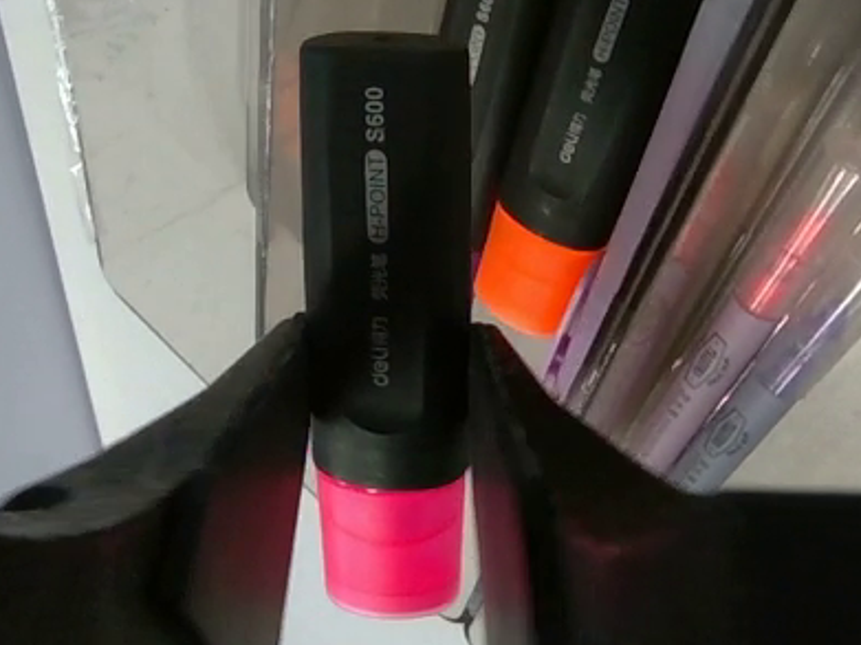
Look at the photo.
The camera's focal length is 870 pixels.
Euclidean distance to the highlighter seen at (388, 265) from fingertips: 2.7 cm.
